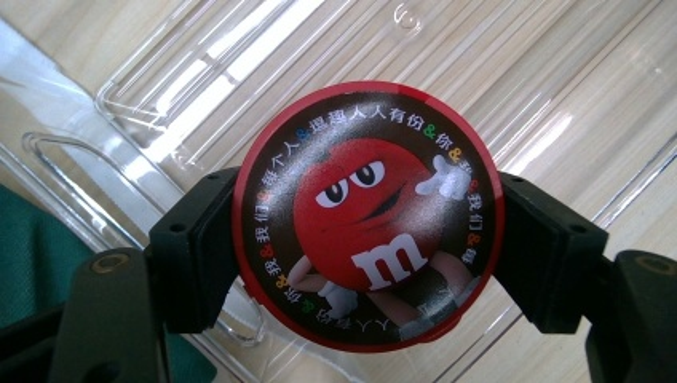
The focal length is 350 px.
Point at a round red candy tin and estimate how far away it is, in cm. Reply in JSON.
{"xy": [368, 201], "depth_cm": 7.6}
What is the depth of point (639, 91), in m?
0.17
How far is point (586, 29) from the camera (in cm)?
16.6
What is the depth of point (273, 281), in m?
0.08
